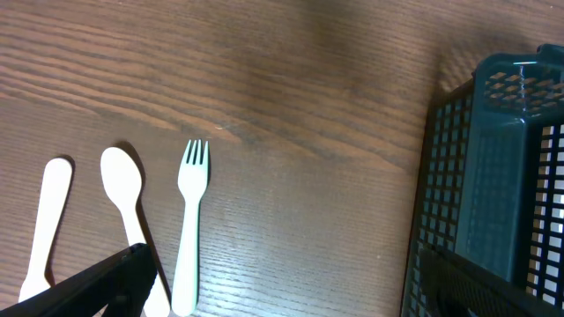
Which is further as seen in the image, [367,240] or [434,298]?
[367,240]

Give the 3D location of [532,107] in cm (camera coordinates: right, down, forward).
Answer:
(22.6, -4.7, 25.8)

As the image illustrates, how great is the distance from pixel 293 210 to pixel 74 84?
0.778 ft

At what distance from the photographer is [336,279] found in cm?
27.0

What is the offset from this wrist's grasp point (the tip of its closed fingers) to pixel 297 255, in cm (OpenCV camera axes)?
(1.3, 5.7, 17.4)

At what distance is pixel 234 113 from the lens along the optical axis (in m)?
0.27

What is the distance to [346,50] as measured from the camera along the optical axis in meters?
0.28

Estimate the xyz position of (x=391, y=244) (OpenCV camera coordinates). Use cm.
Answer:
(10.3, 8.2, 27.4)

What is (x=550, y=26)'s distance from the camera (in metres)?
0.29

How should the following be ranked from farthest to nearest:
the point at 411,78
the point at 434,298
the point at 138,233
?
the point at 411,78, the point at 138,233, the point at 434,298

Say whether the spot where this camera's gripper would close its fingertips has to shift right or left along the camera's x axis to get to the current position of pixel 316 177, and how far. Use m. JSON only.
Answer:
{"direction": "right", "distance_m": 0.032}

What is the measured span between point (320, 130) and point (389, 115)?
70mm

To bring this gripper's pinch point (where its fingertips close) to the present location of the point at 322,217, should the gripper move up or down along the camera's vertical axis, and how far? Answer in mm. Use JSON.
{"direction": "down", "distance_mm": 22}

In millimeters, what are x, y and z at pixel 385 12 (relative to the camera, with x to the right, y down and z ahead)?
(101, -146, 283)

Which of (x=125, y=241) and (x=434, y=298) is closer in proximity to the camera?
(x=434, y=298)

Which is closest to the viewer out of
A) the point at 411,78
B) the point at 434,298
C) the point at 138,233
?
the point at 434,298

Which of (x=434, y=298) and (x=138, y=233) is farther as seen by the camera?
(x=138, y=233)

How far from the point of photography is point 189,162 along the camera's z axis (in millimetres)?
259

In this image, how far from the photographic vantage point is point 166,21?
0.27 m

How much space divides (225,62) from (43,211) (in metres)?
0.21

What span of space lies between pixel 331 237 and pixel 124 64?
0.26 meters

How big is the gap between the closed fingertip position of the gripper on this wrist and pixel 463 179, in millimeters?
164

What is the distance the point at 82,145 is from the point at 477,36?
1.311 ft

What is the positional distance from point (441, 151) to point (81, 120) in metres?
0.32

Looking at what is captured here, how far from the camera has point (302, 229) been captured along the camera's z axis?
27.0cm

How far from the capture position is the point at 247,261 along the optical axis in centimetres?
26.6

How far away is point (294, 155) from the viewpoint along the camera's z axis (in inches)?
10.73
